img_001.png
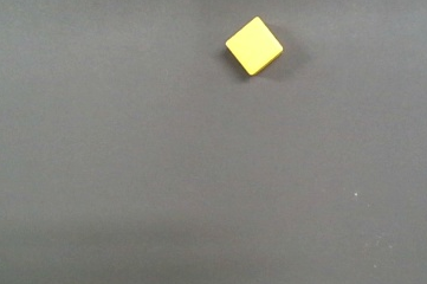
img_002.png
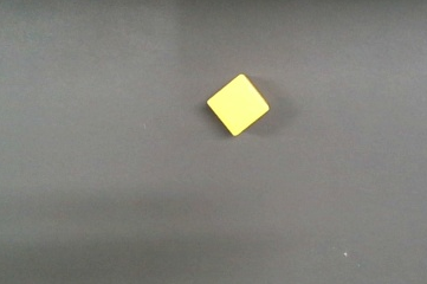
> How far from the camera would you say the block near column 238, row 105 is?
19.9 in
